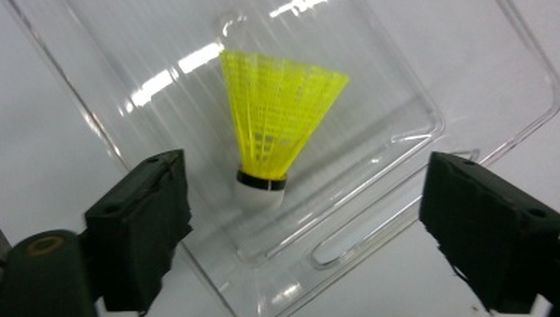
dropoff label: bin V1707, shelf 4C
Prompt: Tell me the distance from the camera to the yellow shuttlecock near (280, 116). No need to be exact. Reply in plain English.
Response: About 0.15m.

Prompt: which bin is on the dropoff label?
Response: The label says bin V1707.

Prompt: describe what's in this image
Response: A gripper's two dark fingers are on either side of a yellow shuttlecock with a white tip, which is lying in a clear tray on a pale surface.

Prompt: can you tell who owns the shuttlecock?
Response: No, the photo doesn't show who it belongs to.

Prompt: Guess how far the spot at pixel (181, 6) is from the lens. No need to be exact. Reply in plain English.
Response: Close to 0.19m.

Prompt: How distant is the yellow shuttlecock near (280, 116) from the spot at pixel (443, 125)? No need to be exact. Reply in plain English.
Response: Estimated: 0.11m.

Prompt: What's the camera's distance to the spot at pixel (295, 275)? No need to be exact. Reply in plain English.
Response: Roughly 0.19m.

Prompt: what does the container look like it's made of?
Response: It looks like clear plastic.

